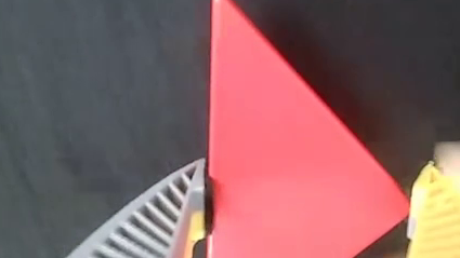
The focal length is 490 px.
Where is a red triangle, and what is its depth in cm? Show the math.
Location: (303, 198)
Opposite edges: (210, 176), (391, 180)
Apparent span = sqrt((391 - 210)^2 + (180 - 176)^2) = 181 px
Physical span: about 4.6 cm
Distance from the camera = focal length * physical span / apparent span = 490 * 4.6 / 181 = 12.5 cm
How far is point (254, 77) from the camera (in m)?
0.115
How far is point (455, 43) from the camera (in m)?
0.136
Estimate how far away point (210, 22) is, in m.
0.134
